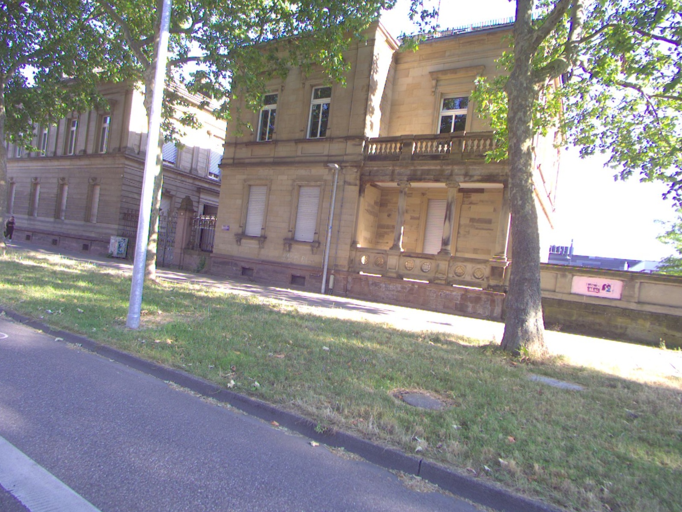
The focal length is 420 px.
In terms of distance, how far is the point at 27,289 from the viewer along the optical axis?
890cm

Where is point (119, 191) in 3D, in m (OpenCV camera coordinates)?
(-11.85, -3.31, 22.17)

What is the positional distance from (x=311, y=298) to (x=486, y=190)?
702 cm

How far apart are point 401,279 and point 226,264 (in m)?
7.94

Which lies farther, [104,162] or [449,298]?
[104,162]

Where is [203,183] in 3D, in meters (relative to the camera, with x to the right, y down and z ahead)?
(-8.87, -4.46, 26.80)

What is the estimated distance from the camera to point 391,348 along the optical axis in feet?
22.7

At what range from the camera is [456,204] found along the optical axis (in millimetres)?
15207

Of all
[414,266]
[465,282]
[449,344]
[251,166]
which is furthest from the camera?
[251,166]

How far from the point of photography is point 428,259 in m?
13.8

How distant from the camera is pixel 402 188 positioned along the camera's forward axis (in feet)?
47.4

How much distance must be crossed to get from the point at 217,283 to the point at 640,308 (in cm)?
1258

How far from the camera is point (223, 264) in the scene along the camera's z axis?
59.2 feet

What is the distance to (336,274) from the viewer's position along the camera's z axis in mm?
15245

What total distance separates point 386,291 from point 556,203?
15213mm

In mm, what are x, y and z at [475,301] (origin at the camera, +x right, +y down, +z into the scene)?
(4042, 1313, 12891)

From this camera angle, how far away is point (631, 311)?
11200mm

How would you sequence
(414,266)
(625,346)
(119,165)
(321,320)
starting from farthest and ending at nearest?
(119,165), (414,266), (625,346), (321,320)

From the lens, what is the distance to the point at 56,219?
83.5 ft

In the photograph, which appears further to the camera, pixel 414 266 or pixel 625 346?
pixel 414 266

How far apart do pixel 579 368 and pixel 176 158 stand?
24.1 meters

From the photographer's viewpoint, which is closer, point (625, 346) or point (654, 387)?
point (654, 387)

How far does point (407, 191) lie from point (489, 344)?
7573 mm
